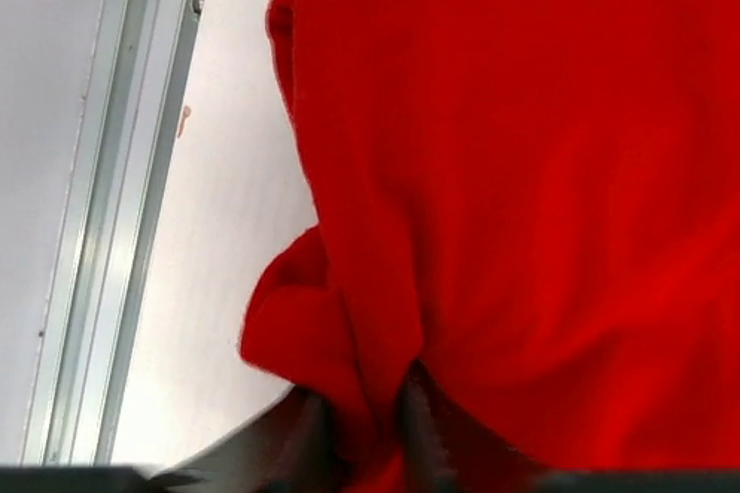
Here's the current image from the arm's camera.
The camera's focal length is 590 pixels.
> left or right of the jaws: the red cloth located at column 573, row 140
Reply in plain English.
Should be right.
> From the camera, how far is the red cloth located at column 573, row 140, in metres? Reply in plain English.
Its depth is about 0.133 m.
